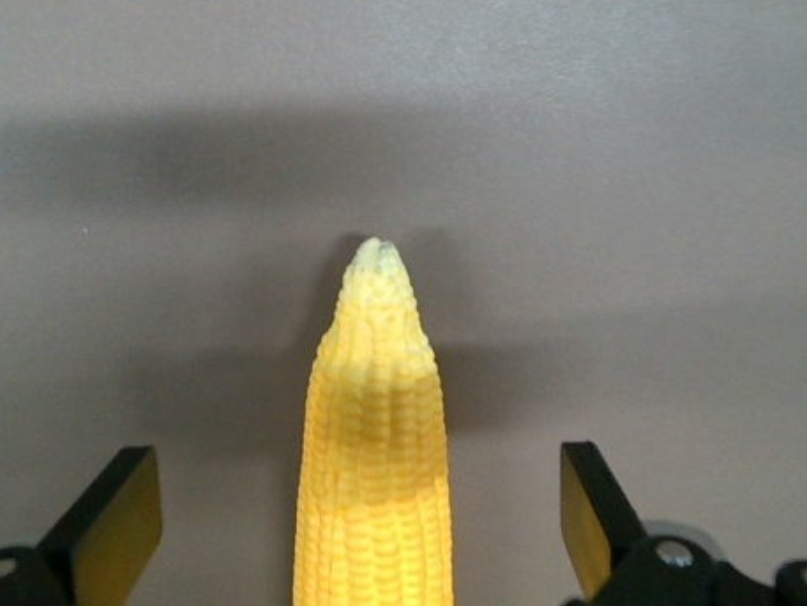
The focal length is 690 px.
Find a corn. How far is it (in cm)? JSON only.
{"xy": [373, 497], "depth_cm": 17.8}
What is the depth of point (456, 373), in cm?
22.1
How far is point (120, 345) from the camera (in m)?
0.215
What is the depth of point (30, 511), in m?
0.224
